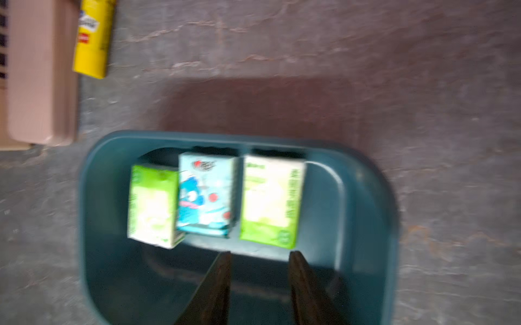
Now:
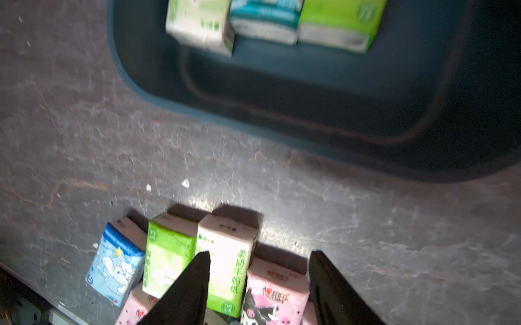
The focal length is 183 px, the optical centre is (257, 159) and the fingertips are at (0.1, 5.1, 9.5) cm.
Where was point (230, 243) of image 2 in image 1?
out of view
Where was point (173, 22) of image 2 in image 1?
[133, 233]
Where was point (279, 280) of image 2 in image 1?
out of view
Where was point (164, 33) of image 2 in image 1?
[127, 238]
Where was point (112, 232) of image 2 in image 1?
out of view
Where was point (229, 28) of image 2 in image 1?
[176, 234]
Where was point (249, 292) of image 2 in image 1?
out of view
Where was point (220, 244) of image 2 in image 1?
out of view
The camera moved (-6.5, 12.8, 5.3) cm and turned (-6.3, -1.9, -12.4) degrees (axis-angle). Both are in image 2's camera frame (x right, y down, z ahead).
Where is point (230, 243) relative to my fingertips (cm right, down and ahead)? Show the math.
Same point in image 1: out of view, so can't triangulate
Estimated depth ~ 15.9 cm
Right of the camera ~ -2.3 cm
Down from the camera ~ 6.8 cm
From the fingertips = (right, down, depth) - fingertips = (-2.3, 6.8, 15.9) - (0.1, 5.1, 9.5) = (-2.4, 1.7, 6.4) cm
Is that point where the fingertips would close? no
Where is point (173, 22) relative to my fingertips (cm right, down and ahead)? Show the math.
Same point in image 1: (133, 233)
Lens distortion: small, but non-square pixels can throw off triangulation
Estimated depth ~ 14.5 cm
Right of the camera ~ -6.7 cm
Down from the camera ~ -10.2 cm
From the fingertips = (right, down, depth) - fingertips = (-6.7, -10.2, 14.5) - (0.1, 5.1, 9.5) = (-6.8, -15.3, 5.0) cm
Is that point where the fingertips would close? no
